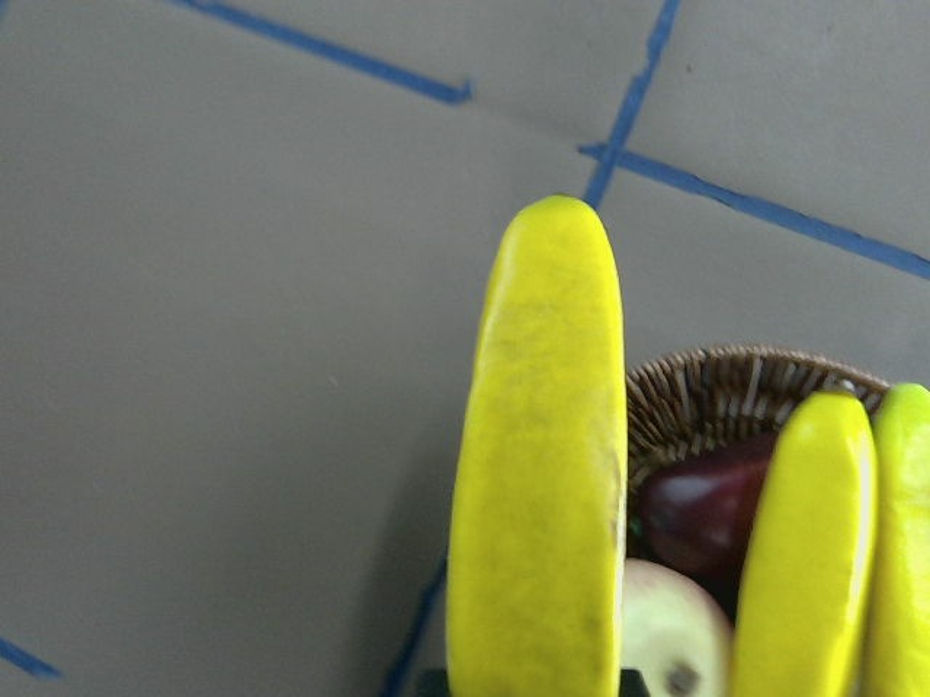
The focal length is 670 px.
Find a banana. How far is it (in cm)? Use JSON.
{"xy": [538, 529], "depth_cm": 11.6}
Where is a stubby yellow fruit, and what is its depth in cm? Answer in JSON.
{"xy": [895, 671], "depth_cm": 23.0}
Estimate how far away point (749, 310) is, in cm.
35.2
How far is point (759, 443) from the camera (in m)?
0.293
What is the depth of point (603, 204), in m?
0.366
